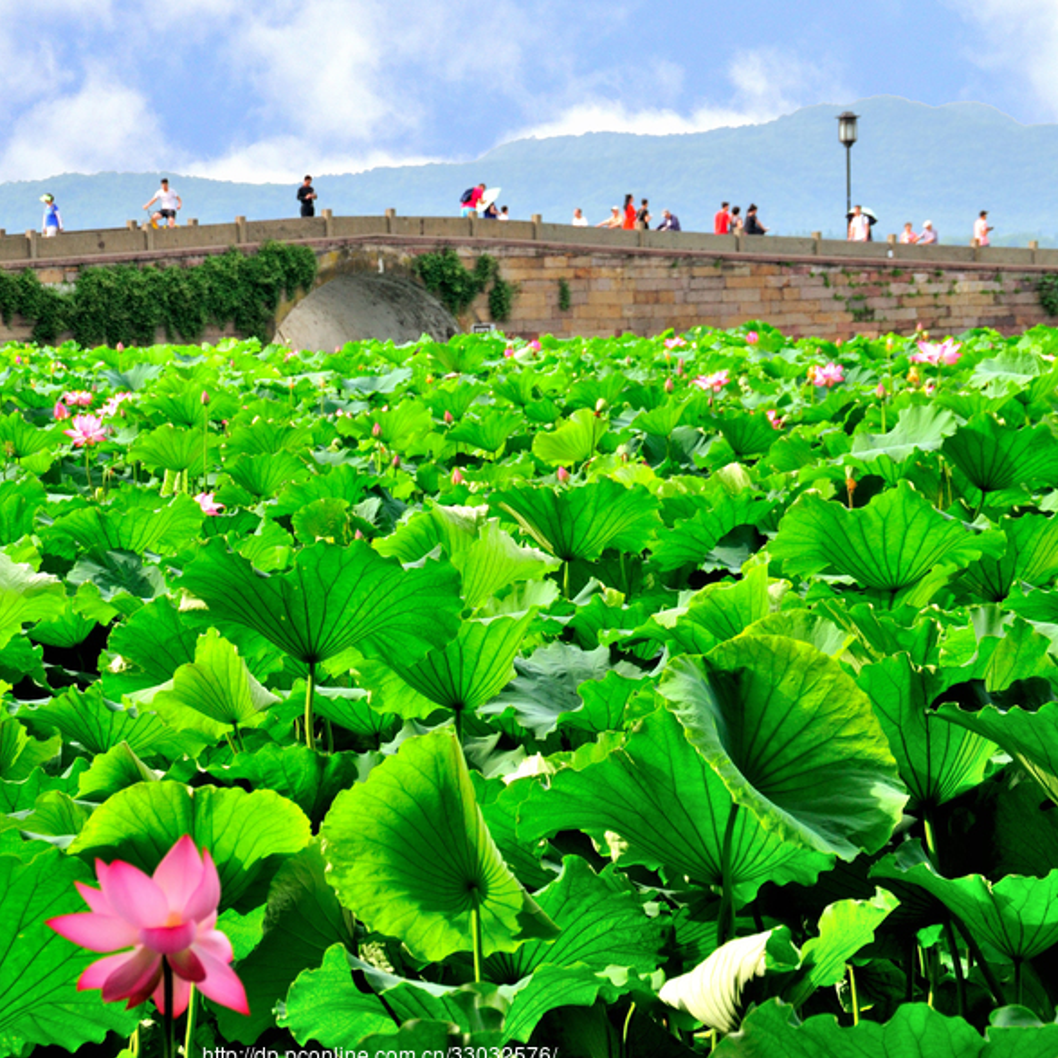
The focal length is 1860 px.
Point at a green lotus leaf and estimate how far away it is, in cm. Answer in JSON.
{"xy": [332, 601], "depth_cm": 312.7}
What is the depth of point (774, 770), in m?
3.064
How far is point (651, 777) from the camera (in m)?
3.058
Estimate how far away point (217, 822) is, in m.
3.055
